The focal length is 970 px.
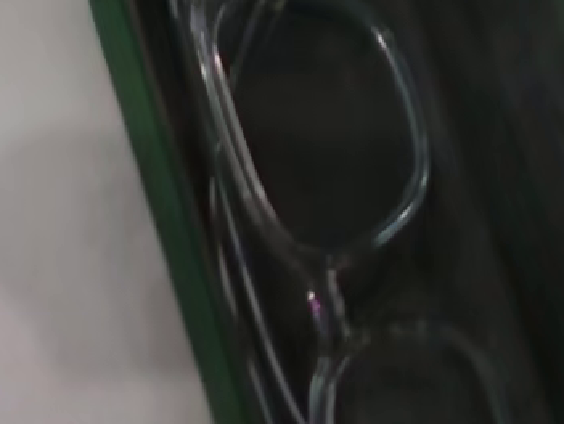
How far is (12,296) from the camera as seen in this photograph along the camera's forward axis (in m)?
0.19

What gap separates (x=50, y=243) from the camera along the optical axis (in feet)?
0.64

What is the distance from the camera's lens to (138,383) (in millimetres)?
201

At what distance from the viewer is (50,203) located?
0.645ft

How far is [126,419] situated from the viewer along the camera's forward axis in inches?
7.80

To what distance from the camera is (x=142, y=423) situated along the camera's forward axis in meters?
0.20
